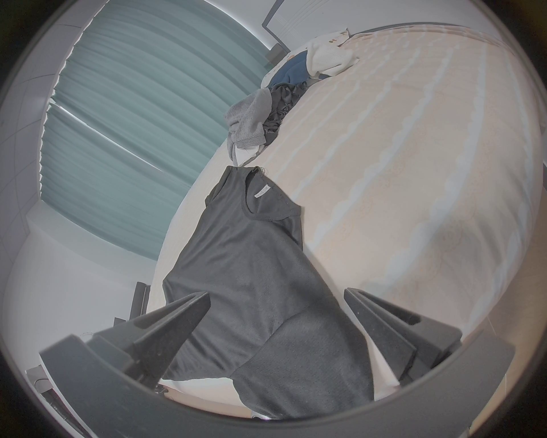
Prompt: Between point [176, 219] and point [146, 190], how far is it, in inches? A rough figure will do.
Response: Approximately 35 inches

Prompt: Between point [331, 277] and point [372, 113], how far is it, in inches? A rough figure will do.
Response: Approximately 9 inches

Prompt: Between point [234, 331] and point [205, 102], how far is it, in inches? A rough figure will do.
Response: Approximately 67 inches

